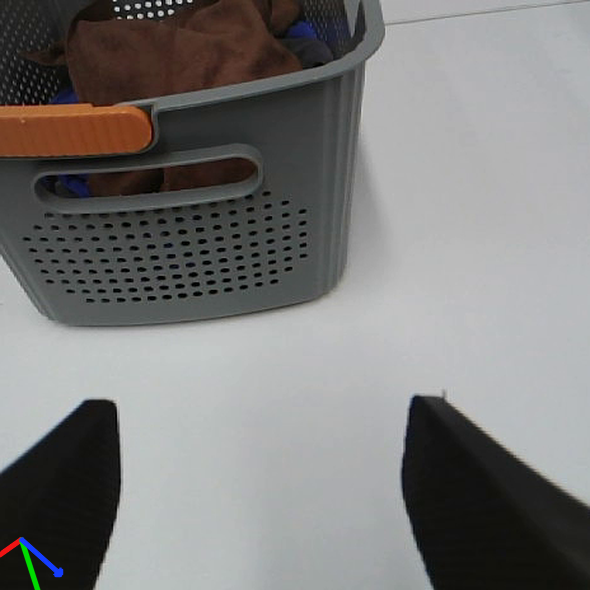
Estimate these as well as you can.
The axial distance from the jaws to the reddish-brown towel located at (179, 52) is 0.338 metres.
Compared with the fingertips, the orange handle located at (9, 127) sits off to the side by 0.114 metres left.
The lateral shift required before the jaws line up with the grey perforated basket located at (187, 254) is 0.040 metres left.
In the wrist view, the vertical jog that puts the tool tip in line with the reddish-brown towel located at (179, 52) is 0.064 metres up.
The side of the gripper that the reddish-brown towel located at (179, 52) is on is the left.
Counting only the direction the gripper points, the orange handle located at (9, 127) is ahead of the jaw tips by 0.201 metres.
